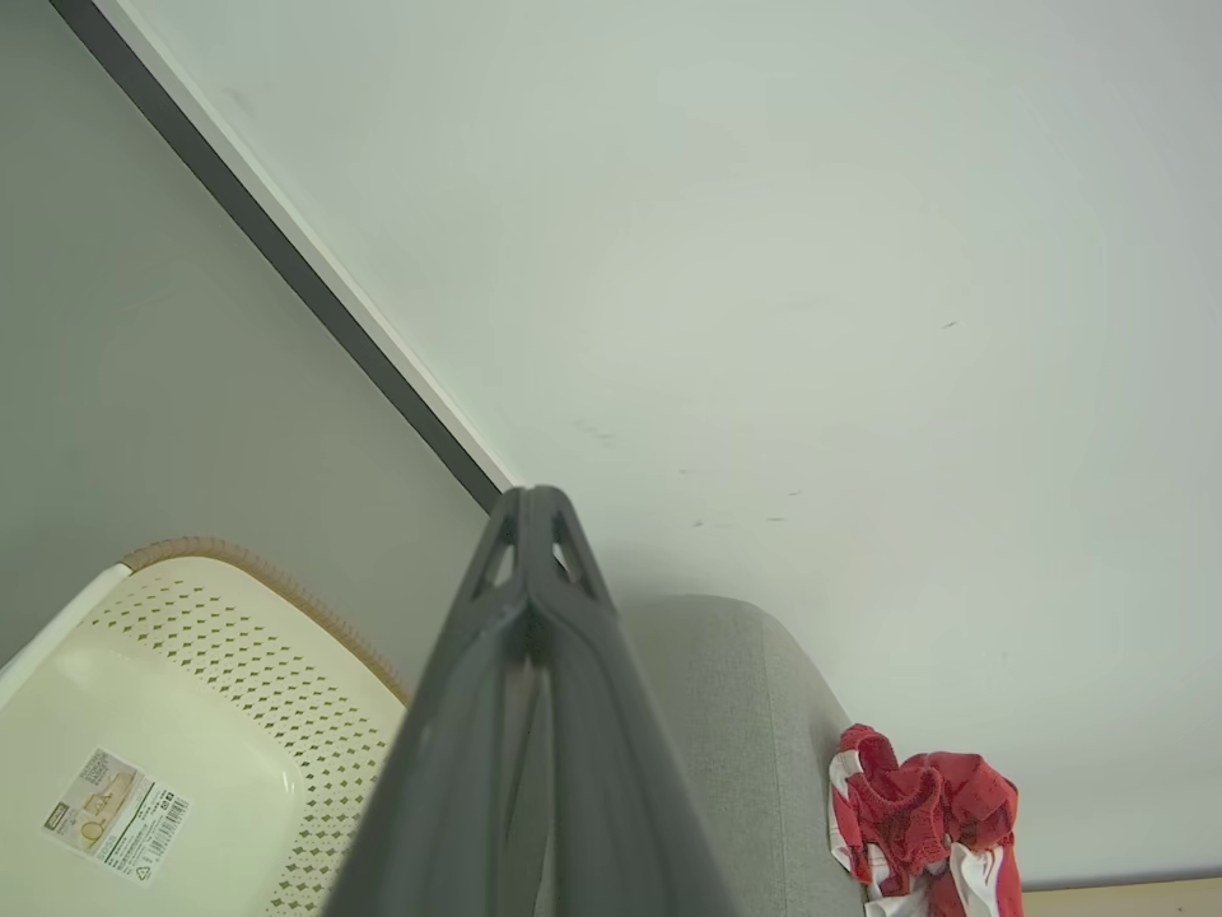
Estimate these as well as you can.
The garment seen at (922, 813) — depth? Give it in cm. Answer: Around 54.1 cm
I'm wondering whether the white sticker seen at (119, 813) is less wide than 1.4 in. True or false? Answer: False
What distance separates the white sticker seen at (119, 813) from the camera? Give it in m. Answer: Around 0.427 m
